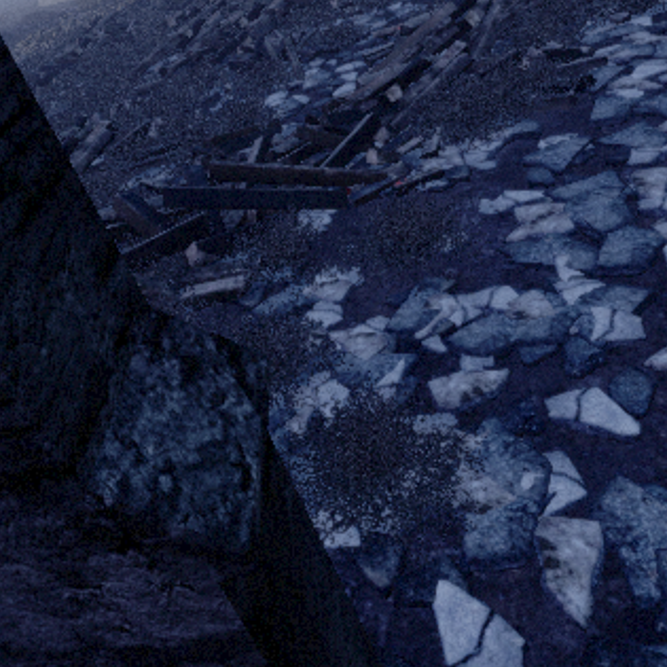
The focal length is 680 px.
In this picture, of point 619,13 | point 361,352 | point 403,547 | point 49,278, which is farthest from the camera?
point 619,13

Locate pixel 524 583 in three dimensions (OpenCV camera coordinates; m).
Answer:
(0.87, 1.14, 3.72)

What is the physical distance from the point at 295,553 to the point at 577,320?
334 centimetres

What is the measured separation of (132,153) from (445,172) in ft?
17.5

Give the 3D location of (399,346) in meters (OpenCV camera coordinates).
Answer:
(0.44, 0.04, 5.17)

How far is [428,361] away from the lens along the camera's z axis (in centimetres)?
505

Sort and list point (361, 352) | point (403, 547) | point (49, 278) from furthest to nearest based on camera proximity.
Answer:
point (361, 352)
point (403, 547)
point (49, 278)

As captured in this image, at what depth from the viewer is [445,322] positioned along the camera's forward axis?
17.1 ft

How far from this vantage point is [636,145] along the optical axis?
6.39m

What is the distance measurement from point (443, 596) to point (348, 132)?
18.9 ft

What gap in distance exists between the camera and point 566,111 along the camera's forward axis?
7479mm

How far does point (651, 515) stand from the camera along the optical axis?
374 cm

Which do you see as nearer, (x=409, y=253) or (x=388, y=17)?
(x=409, y=253)

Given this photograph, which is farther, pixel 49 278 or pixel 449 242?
pixel 449 242

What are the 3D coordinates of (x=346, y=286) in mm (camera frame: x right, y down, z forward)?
(79, -435, 5851)

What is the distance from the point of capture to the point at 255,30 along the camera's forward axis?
14.1 meters

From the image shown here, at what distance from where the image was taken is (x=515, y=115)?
25.1ft

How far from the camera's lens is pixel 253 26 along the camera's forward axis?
13837 millimetres

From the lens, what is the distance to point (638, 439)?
415 centimetres

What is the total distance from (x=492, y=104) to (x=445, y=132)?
0.59 metres

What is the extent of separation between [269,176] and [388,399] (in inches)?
147

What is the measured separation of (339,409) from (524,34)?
6686mm

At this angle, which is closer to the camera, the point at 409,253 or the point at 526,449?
the point at 526,449
